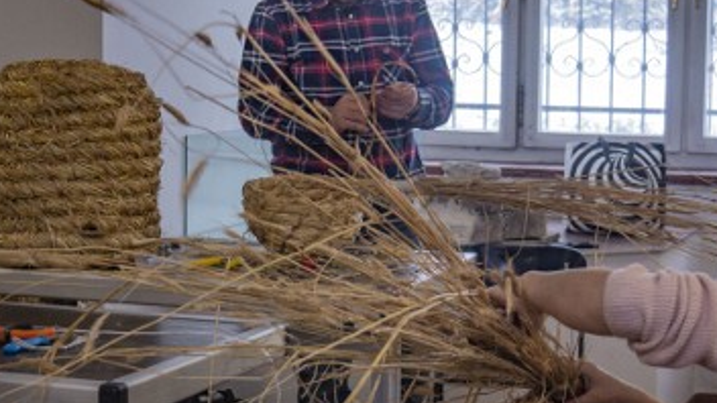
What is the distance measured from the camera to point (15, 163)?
7.56 feet

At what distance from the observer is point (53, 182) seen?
228cm

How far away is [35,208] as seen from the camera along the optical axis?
2280 millimetres

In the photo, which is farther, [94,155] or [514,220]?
[514,220]

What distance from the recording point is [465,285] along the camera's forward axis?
63.4 inches

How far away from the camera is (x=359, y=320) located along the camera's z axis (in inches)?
61.9

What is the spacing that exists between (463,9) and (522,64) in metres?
0.29

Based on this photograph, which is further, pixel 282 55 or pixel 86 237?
pixel 282 55

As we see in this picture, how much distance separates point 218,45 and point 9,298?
236cm

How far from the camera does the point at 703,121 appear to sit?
16.9 ft

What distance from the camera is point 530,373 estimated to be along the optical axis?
1605mm

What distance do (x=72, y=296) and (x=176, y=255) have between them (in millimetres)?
169

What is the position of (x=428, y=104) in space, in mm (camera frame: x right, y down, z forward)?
(154, -212, 3333)

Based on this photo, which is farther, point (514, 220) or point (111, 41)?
point (111, 41)

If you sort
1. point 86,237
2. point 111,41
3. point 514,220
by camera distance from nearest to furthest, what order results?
point 86,237
point 514,220
point 111,41

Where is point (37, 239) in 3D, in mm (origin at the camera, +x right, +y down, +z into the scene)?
(-472, 56, 2244)

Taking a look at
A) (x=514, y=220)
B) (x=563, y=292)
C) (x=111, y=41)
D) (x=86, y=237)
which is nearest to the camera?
(x=563, y=292)

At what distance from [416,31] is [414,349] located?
1979mm

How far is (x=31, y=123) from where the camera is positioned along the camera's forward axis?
231 cm

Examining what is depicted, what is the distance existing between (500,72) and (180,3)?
1563mm

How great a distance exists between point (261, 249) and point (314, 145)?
4.35 feet

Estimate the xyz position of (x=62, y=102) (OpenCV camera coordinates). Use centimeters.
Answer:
(-45, -15, 230)

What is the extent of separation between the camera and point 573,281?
5.10 feet
